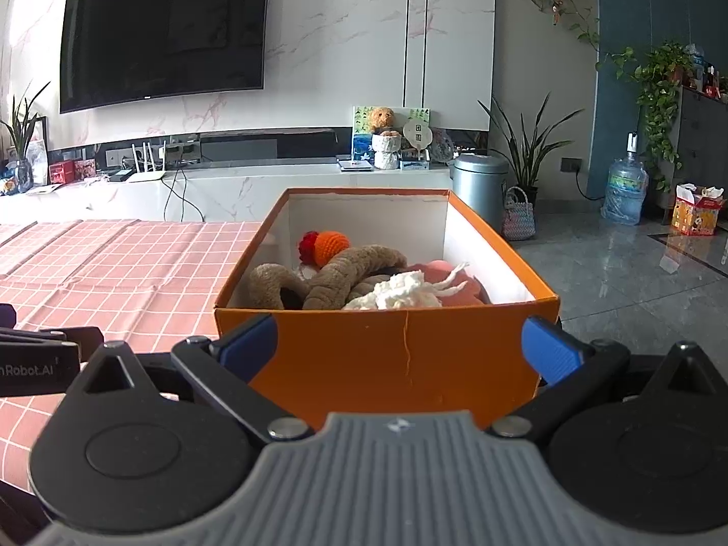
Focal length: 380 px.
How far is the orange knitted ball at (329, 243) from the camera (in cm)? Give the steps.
Actual size ≈ 3.7 cm
Opposite edges: (313, 255), (342, 234)
Size in pixels = √((342 − 313)² + (255 − 234)²) = 36 px
Depth = focal length × actual size / size in pixels = 380 × 3.7 / 36 = 39.1 cm
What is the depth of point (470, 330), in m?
0.20
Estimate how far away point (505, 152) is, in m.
2.00
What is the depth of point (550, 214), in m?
2.16
